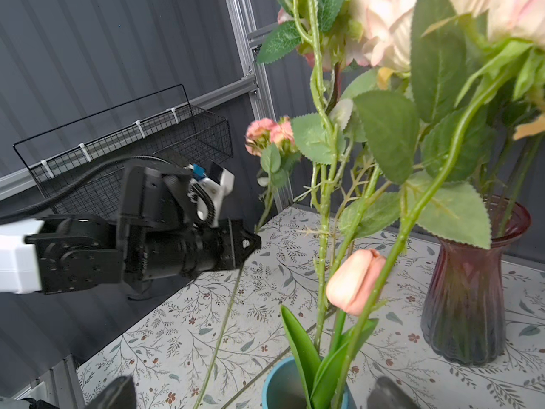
How long do you think the tulip seen at [350, 284] is?
At full length, the tulip seen at [350, 284] measures close to 43 millimeters.

Say the depth of the tulip seen at [350, 284].
The tulip seen at [350, 284] sits 196 millimeters from the camera.

The tulip seen at [350, 284] width?
Width-wise, the tulip seen at [350, 284] comes in at 26 millimeters.

What's the camera depth reading for the vase seen at [464, 309]?
The range from the camera to the vase seen at [464, 309] is 363 millimeters.

